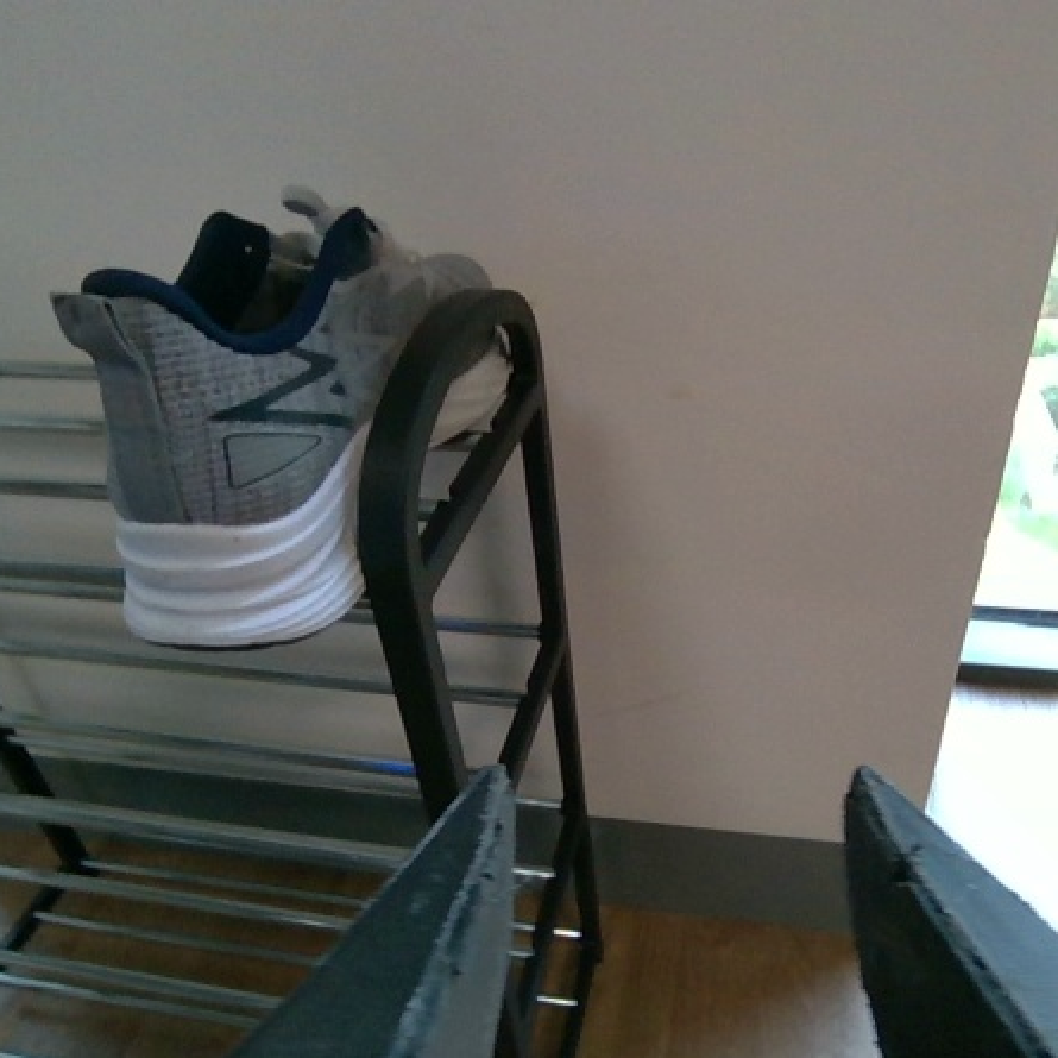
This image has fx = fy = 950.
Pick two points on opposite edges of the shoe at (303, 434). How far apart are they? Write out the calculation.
True size ≈ 14.5 cm
Edges: (255, 224), (344, 613)
Size in the image = √((344 - 255)² + (613 - 224)²) = 399 px
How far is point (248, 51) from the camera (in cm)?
45.2
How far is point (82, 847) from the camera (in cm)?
90.5
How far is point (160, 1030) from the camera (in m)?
0.792
